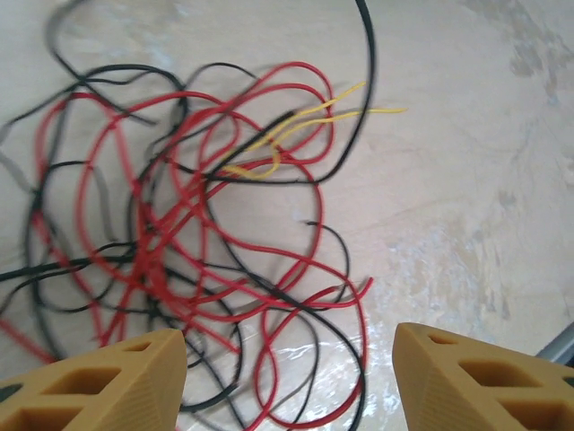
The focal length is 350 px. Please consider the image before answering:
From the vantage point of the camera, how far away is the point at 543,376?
0.063 metres

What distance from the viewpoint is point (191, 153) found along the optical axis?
8.55 inches

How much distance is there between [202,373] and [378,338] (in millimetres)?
116

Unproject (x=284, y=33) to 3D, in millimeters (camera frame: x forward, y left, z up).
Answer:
(267, -1, 137)

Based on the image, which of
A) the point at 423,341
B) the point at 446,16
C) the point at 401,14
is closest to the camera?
the point at 423,341

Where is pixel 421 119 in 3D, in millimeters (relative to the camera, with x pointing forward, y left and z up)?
(297, -118, 80)

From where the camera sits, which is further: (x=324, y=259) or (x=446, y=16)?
(x=446, y=16)

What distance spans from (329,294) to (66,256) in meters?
0.153

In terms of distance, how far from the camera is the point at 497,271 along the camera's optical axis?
287 millimetres

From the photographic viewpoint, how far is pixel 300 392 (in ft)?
0.676

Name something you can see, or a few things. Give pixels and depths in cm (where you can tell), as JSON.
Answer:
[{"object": "thin yellow strand", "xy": [318, 120]}, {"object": "counter", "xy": [466, 179], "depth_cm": 30.1}, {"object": "cables", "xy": [179, 233]}]

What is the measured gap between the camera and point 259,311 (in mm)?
204

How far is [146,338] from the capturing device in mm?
84

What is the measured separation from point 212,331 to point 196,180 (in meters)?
0.084

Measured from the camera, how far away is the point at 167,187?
207mm

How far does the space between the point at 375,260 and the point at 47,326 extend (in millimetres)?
198

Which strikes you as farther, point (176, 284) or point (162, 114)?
point (162, 114)

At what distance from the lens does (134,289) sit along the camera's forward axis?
0.610 feet
